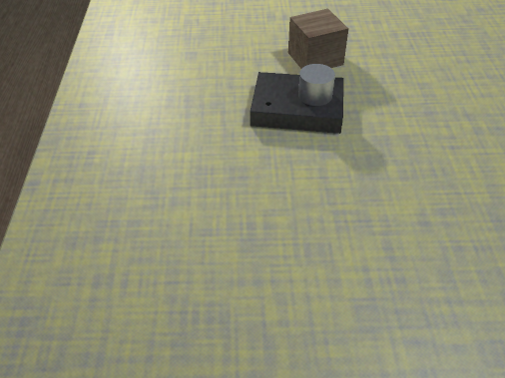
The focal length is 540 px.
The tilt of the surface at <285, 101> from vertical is 90°.
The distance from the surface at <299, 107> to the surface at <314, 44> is 6.5 cm.
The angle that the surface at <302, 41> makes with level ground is 90°.
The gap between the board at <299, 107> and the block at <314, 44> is 2.0 cm.
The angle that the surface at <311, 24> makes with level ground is 0°.
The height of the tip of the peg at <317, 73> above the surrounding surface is 2.0 cm.
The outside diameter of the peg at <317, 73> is 2.5 cm.
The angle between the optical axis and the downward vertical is 42°.
